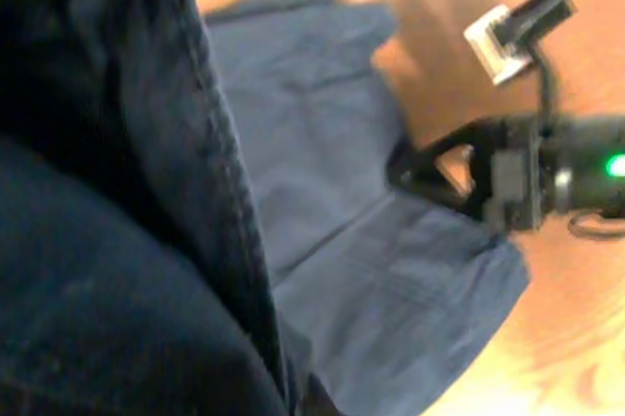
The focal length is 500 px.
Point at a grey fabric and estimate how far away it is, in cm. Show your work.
Location: (399, 282)
Edge pixels: (242, 2), (448, 385)
Size in pixels = √((448 − 242)² + (385 − 2)²) = 435 px
Physical size ≈ 27.9 cm
Distance from the camera = focal length × physical size / size in pixels = 500 × 27.9 / 435 = 32.1 cm
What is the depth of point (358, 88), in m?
0.358
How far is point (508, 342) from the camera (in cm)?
40.4
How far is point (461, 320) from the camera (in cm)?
34.2
